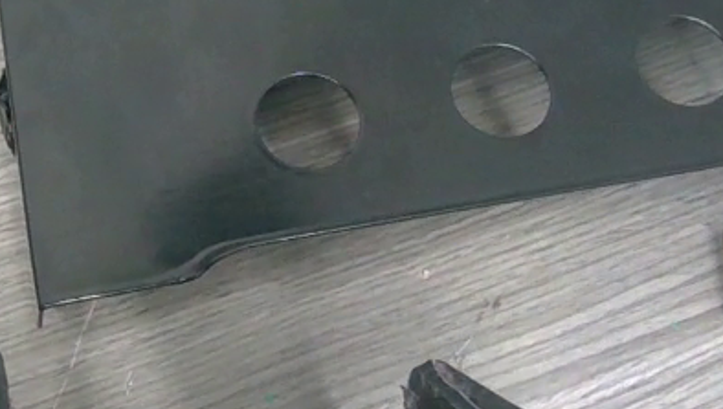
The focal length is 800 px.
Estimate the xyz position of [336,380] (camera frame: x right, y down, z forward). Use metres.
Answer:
(-0.007, 0.044, 0.198)

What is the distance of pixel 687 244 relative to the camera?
228 mm

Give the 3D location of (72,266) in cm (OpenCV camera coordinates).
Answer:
(-5.7, 1.2, 14.8)

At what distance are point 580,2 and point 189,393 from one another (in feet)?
0.420

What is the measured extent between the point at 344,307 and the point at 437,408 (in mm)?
76

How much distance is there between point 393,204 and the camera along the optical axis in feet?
0.542

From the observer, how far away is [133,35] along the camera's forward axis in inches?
6.69

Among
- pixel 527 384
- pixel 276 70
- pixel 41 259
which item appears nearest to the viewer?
pixel 41 259

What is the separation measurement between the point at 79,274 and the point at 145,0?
0.211ft

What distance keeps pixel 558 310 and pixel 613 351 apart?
1.7 cm

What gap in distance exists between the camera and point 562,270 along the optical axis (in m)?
0.219

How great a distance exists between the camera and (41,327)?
0.189 meters

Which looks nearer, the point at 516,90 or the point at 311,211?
the point at 311,211

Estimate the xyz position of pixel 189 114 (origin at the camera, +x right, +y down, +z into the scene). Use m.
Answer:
(-0.036, -0.019, 0.165)

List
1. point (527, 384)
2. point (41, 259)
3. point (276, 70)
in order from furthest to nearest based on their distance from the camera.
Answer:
point (527, 384)
point (276, 70)
point (41, 259)

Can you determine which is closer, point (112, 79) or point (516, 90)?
point (112, 79)

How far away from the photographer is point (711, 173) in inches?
9.36

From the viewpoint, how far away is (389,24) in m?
0.182

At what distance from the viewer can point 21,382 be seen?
183 mm

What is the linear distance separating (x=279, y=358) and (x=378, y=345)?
2.5 centimetres

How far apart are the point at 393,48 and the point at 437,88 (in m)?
0.013

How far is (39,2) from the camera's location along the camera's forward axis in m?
0.170

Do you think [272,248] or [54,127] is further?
[272,248]
